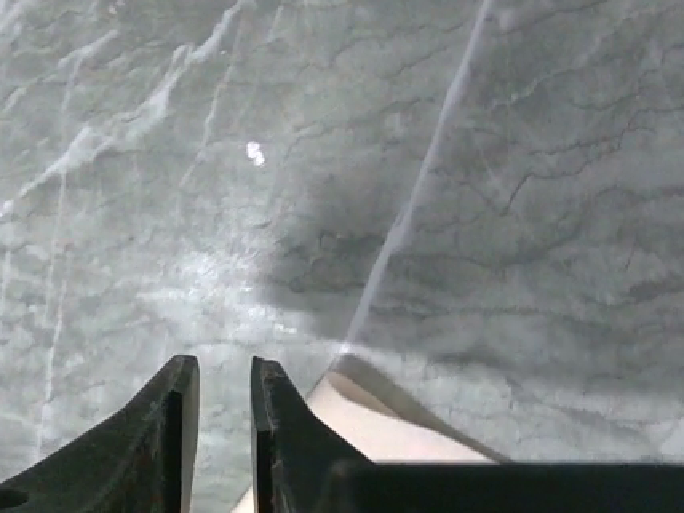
The photo places the spot at pixel (569, 93) at a depth of 5.0 in.
The photo places the spot at pixel (587, 189) at a depth of 5.2 in.
The photo places the spot at pixel (3, 50) at a depth of 6.1 in.
The photo places the spot at pixel (662, 262) at a depth of 5.2 in.
The photo places the spot at pixel (505, 286) at a depth of 5.6 in.
The photo places the spot at pixel (425, 39) at a depth of 5.1 in.
In this image, the depth of the spot at pixel (333, 51) is roughly 5.3 in.
